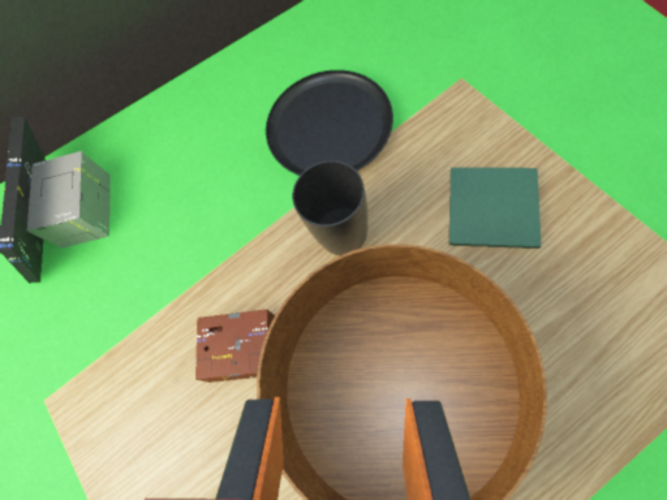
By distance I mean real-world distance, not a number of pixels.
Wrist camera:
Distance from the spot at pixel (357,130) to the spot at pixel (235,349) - 24.4cm
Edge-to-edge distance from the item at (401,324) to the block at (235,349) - 0.7cm
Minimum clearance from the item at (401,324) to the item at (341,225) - 2.3cm
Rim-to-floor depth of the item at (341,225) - 7.4cm
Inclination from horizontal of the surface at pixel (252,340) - 0 deg
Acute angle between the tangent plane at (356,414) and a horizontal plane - 0 deg
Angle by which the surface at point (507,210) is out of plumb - 90 deg
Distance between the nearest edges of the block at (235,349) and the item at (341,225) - 7.2cm
